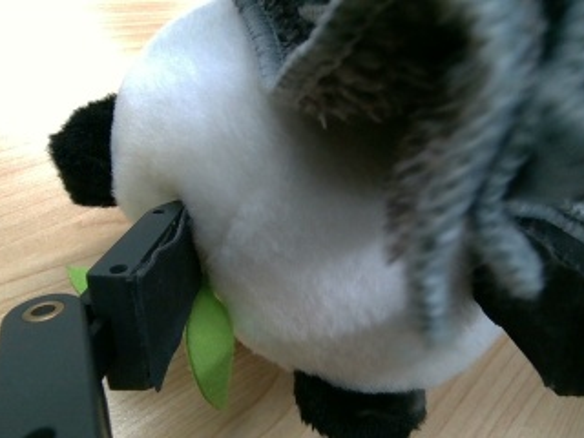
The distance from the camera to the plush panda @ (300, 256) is 8.4 centimeters.
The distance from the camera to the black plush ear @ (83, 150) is 11.6 centimeters.
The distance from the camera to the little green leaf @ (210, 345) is 9.5 centimeters.
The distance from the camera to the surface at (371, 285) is 7.9 centimeters.
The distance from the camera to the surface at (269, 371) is 14.9 centimeters.
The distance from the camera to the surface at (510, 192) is 6.9 centimeters.
